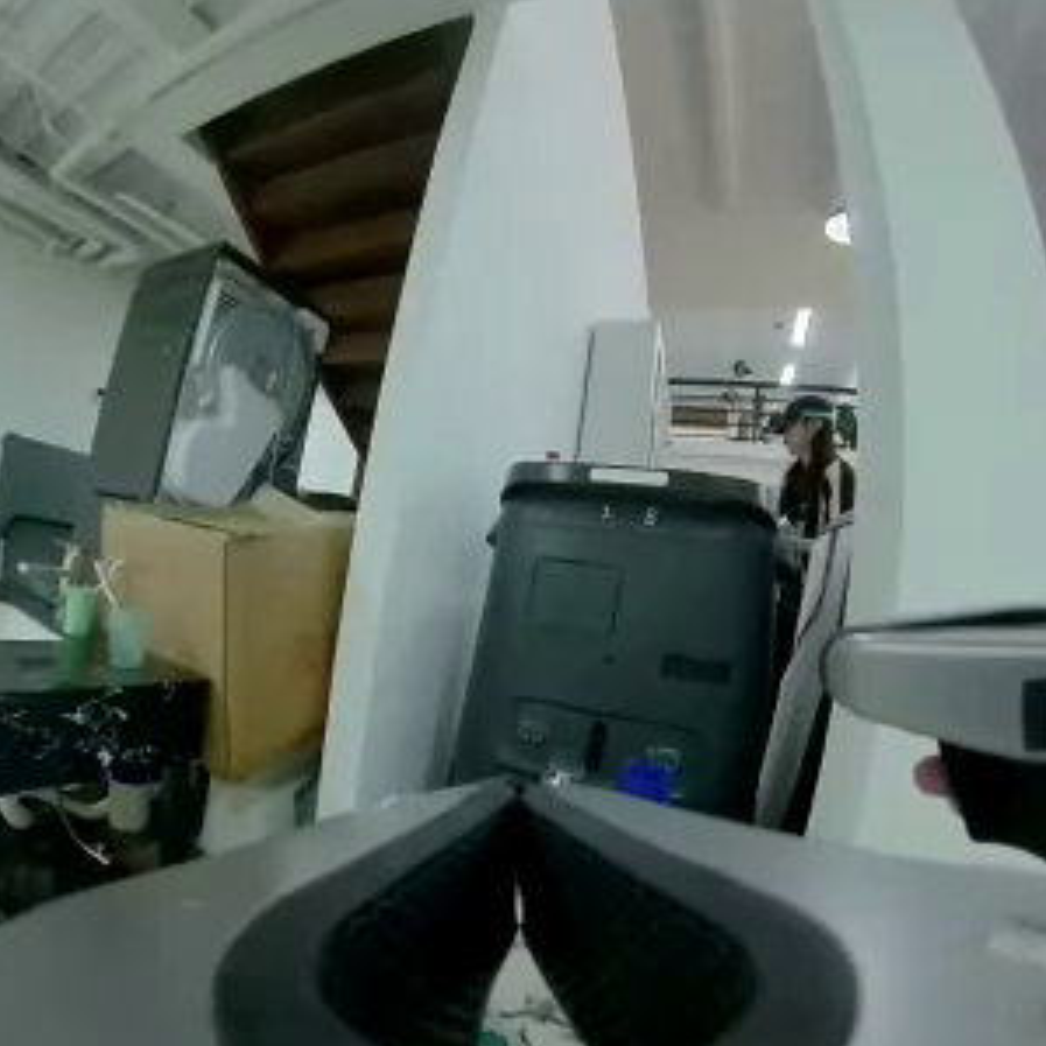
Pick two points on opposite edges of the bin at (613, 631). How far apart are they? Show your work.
True size ≈ 52.3 cm
Opposite edges: (479, 615), (770, 656)
Size in the image = √((770 - 479)² + (656 - 615)²) = 294 px
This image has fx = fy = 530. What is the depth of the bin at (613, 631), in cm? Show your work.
Distance from the camera = focal length · true size / size in the image = 530 · 52.3 / 294 = 94.3 cm
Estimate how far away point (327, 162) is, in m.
1.90
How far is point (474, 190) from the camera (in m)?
1.09
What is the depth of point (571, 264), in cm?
178.4
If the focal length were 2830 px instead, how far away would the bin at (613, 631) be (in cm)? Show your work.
Distance from the camera = focal length · true size / size in the image = 2830 · 52.3 / 294 = 503.4 cm
